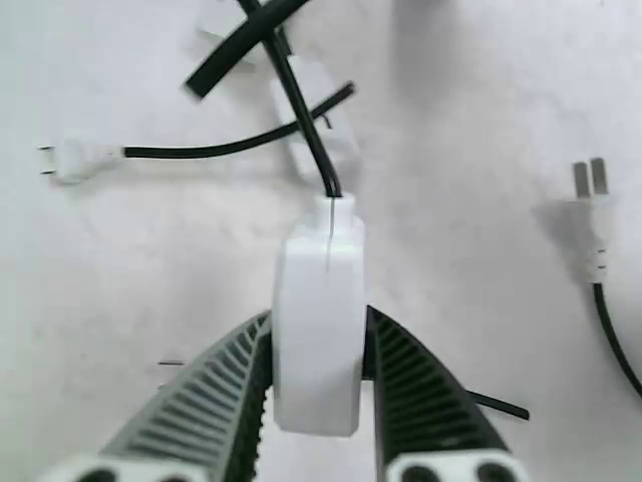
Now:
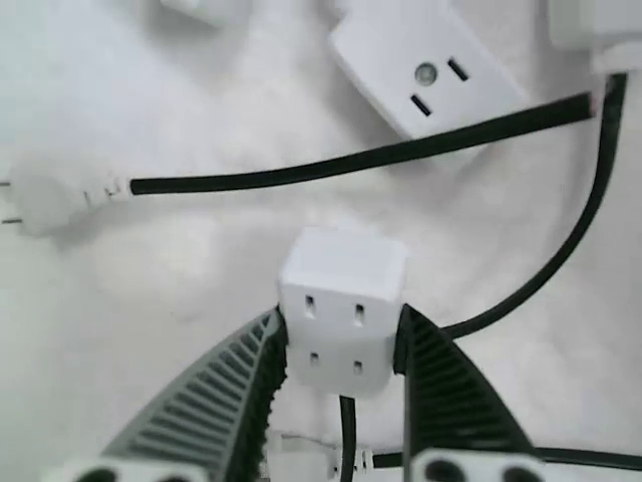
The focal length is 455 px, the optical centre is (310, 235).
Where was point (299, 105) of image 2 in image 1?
[231, 112]
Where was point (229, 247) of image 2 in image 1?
[179, 199]
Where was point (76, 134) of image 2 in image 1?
[99, 120]
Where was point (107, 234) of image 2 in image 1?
[104, 183]
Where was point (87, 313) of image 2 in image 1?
[80, 240]
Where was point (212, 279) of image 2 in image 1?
[165, 221]
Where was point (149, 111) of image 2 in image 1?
[144, 109]
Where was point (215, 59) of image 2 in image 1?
[186, 82]
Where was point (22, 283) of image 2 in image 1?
[43, 214]
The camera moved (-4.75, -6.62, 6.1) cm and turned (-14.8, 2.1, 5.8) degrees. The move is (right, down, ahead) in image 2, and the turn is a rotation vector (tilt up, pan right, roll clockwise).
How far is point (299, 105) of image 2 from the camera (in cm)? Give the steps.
In image 1: (231, 112)
Lens distortion: small
With the camera's turn undone = (231, 112) rotated by (14.8, -2.1, -5.8) degrees = (184, -17)
Disparity in y = -17 − 105 = -122 px
Pixels from centre = -17 − 235 = -252 px
Depth = (focal length × move down − pixels from centre × move ahead) ÷ disparity = (455 × (-6.62) − (-252) × 6.1) ÷ (-122) = (-3012.1 − (-1537.2)) ÷ (-122) = -1474.9 ÷ (-122) = 12.1 cm
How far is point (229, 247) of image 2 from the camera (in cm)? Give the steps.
In image 1: (179, 199)
Lens distortion: small
With the camera's turn undone = (179, 199) rotated by (14.8, -2.1, -5.8) degrees = (144, 90)
Disparity in y = 90 − 247 = -157 px
Pixels from centre = 90 − 235 = -145 px
Depth = (focal length × move down − pixels from centre × move ahead) ÷ disparity = (455 × (-6.62) − (-145) × 6.1) ÷ (-157) = (-3012.1 − (-884.5)) ÷ (-157) = -2127.6 ÷ (-157) = 13.6 cm
